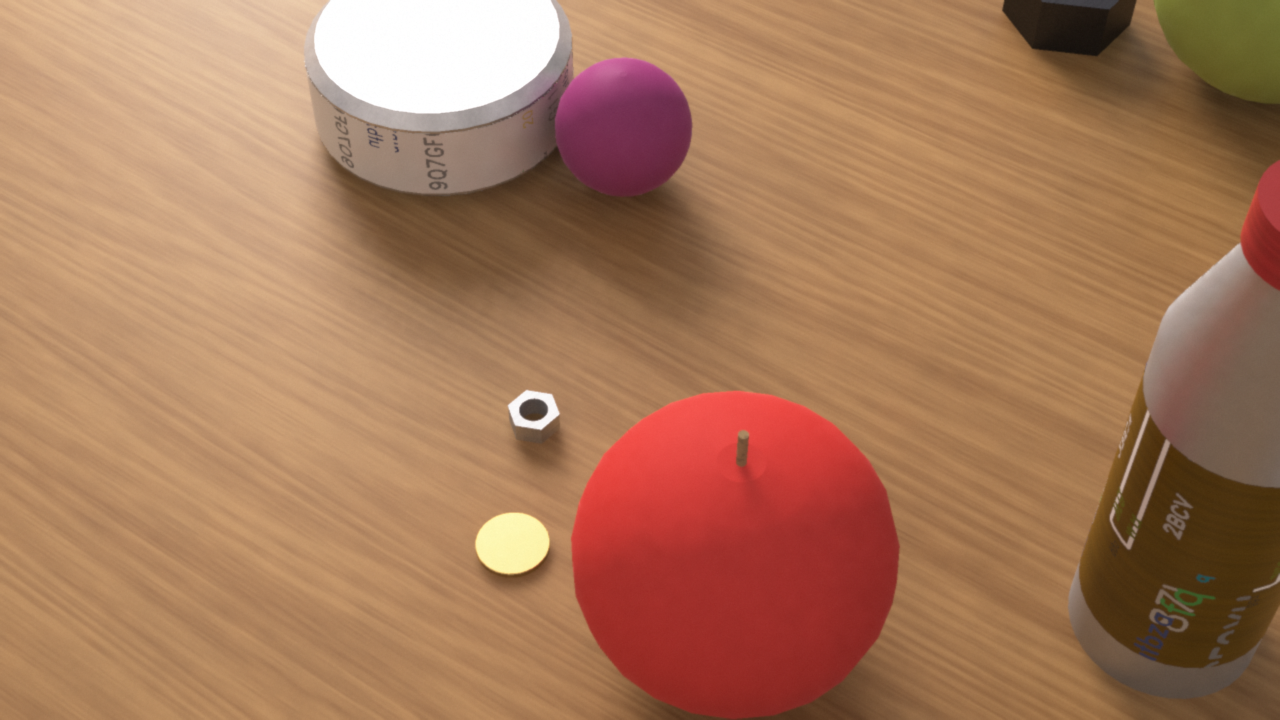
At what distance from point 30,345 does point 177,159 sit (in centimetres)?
8.5

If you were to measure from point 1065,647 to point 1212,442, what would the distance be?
0.099 meters

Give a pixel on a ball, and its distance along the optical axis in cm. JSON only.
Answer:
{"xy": [623, 127], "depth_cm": 52.7}

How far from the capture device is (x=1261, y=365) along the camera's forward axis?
14.05 inches

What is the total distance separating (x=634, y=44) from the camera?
607mm

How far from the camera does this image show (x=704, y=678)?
397 millimetres

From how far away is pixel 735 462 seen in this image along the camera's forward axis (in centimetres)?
39.9

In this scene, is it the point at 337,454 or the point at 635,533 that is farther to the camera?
the point at 337,454

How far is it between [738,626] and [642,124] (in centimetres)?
19.1

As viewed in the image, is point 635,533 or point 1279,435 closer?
point 1279,435

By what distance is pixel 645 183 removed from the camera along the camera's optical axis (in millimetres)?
539

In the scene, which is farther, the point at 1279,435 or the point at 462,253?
the point at 462,253

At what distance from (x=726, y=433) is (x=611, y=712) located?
83mm

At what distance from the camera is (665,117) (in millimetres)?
531

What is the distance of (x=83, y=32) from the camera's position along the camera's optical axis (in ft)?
2.004

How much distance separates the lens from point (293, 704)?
0.440 metres

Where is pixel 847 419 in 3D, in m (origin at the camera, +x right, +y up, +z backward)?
(0.059, -0.017, -0.500)

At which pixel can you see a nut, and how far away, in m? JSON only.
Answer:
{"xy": [532, 406], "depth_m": 0.499}

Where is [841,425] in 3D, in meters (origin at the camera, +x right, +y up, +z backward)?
(0.057, -0.019, -0.498)
